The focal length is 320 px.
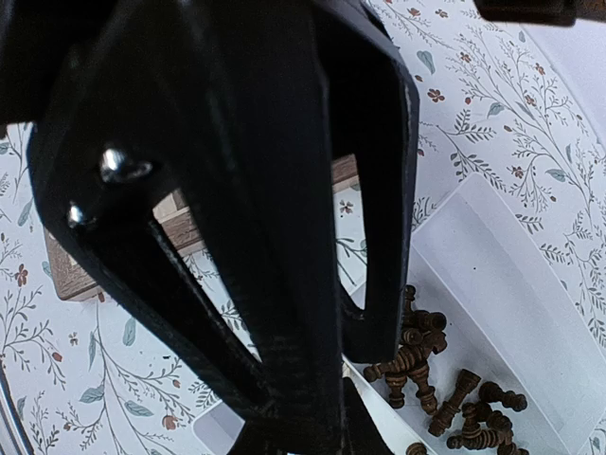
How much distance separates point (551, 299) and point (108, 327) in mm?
356

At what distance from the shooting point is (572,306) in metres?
0.194

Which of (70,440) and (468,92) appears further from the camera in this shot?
(468,92)

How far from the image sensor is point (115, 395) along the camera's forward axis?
191 millimetres

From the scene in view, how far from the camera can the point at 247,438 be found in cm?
6.0

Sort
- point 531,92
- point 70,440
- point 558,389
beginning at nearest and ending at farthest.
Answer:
point 70,440 < point 558,389 < point 531,92

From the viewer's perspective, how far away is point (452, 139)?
26.0cm

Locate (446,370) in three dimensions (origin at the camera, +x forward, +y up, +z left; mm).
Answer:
(210, -109, -106)

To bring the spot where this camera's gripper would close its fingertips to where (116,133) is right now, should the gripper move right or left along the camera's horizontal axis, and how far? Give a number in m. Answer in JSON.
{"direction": "left", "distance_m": 0.023}

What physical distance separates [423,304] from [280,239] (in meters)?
0.216

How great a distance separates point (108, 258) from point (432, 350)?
0.214 meters

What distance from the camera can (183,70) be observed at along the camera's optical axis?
25 mm

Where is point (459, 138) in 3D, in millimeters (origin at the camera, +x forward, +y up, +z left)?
(261, 78, -140)

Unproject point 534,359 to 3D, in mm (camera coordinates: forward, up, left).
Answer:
(214, -116, -199)

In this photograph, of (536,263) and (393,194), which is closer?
(393,194)

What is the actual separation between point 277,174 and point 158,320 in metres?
0.041

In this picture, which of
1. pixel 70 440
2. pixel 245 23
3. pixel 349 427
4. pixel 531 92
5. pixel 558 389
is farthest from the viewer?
pixel 531 92

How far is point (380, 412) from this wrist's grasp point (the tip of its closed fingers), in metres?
0.144

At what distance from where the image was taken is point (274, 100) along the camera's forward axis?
30 millimetres

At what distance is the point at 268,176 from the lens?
0.100 feet

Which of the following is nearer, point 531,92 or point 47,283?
point 47,283

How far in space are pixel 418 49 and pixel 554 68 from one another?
221 mm

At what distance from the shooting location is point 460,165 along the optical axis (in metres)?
0.254

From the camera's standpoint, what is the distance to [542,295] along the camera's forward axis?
22.1cm

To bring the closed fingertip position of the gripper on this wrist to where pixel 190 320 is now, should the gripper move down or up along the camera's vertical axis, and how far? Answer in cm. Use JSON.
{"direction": "up", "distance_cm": 3.4}

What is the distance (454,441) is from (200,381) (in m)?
0.193

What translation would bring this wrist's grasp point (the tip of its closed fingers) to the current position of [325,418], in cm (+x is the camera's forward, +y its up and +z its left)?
(-4.1, 1.7, -0.2)
